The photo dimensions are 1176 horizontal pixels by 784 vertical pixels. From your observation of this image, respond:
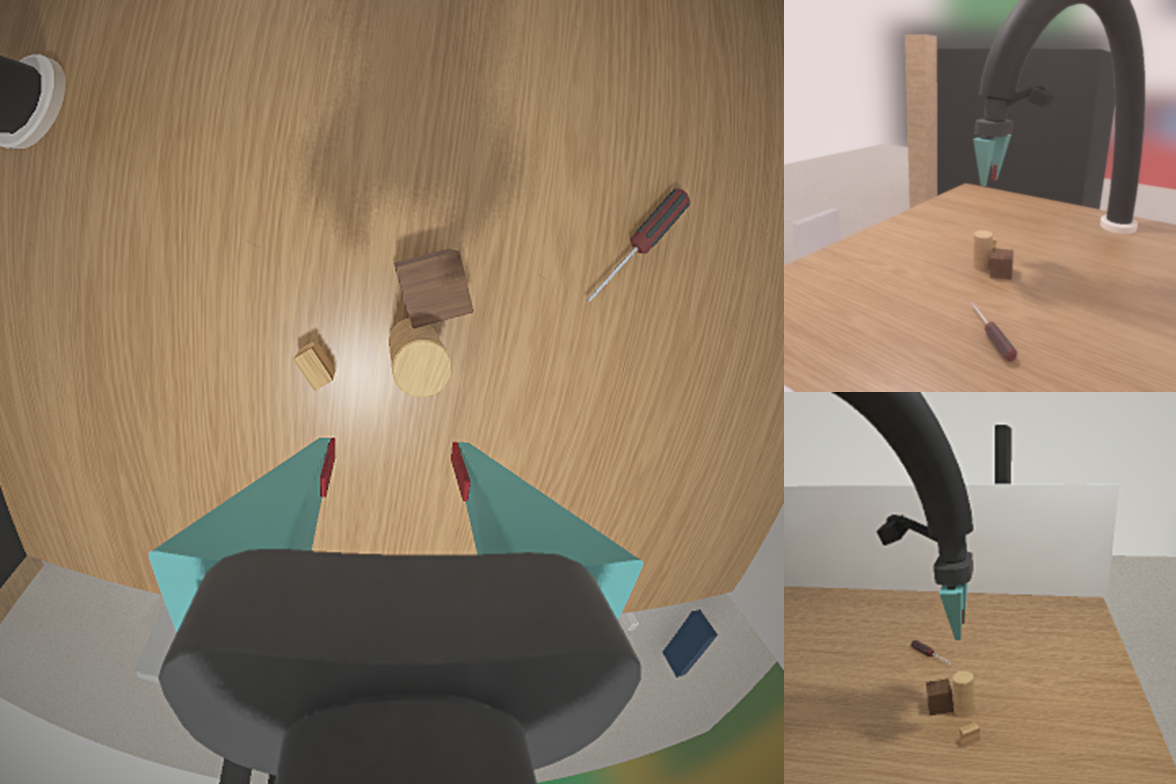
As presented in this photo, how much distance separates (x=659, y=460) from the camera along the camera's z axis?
15.12 inches

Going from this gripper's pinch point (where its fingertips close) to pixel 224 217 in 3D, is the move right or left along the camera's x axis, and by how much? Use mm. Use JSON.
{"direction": "left", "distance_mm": 127}

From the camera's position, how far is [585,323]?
33.1 cm

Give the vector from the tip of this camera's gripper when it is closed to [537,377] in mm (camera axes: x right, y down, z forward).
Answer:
(121, -34, 175)

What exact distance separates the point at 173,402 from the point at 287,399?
10.3cm

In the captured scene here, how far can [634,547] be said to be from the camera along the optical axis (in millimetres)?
428

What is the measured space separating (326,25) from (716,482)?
60.0 cm

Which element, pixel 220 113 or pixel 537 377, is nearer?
pixel 220 113

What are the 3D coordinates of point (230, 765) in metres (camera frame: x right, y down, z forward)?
(-0.651, 1.500, 1.193)

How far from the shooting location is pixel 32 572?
1.54 m

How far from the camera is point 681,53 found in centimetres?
24.0

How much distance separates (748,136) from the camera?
265mm

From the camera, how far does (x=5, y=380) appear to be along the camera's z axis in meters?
0.33

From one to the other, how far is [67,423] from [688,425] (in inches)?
24.76

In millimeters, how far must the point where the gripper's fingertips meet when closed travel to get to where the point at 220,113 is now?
281

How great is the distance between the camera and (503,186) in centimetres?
29.1

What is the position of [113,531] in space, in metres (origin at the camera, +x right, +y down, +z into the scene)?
(-0.309, 0.155, 0.394)

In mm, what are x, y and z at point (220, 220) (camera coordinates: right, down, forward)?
(-130, -130, 291)

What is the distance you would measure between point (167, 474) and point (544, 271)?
379 millimetres

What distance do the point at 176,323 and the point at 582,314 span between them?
33.1cm

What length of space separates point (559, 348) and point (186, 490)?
1.185ft

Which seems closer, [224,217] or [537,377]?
[224,217]

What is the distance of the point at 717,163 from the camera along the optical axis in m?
0.28
